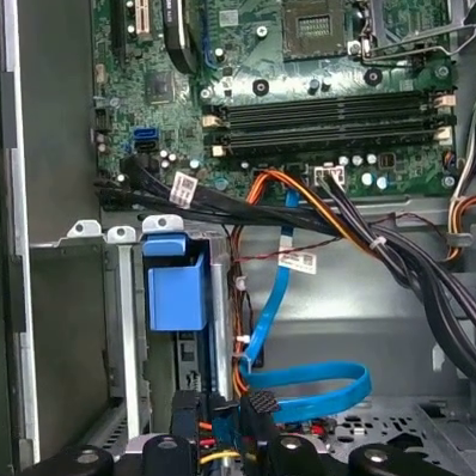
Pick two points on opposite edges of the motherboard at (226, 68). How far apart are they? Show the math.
Actual span ≈ 24.5 cm
Edge pixels: (95, 68), (452, 68)
Span in the image = 452 − 95 = 357 px
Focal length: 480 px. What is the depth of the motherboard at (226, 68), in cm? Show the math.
Distance = focal length × actual span / span in the image = 480 × 24.5 / 357 = 32.9 cm
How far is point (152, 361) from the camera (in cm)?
20.2
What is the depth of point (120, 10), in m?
0.339
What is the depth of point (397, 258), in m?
0.261
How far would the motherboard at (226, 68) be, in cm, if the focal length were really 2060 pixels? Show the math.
Distance = focal length × actual span / span in the image = 2060 × 24.5 / 357 = 141.4 cm
